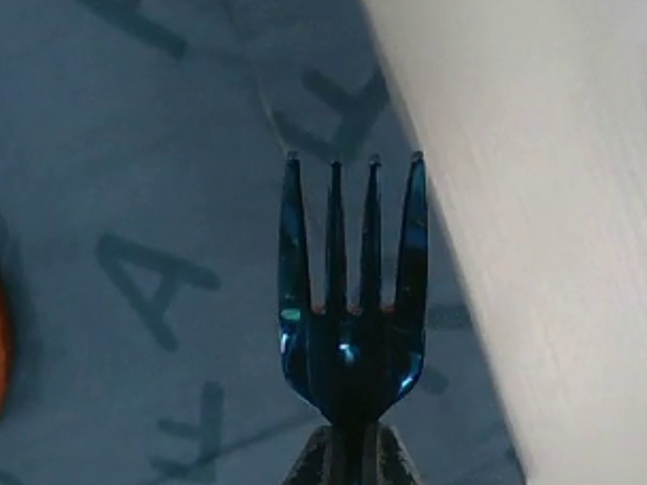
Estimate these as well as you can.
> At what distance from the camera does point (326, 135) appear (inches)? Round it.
13in
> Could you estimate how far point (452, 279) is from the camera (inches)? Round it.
13in
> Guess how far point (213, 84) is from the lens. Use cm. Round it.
35cm
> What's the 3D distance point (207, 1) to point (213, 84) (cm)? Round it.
3cm
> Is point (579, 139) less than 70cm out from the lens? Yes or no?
Yes
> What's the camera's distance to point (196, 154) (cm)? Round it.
36cm
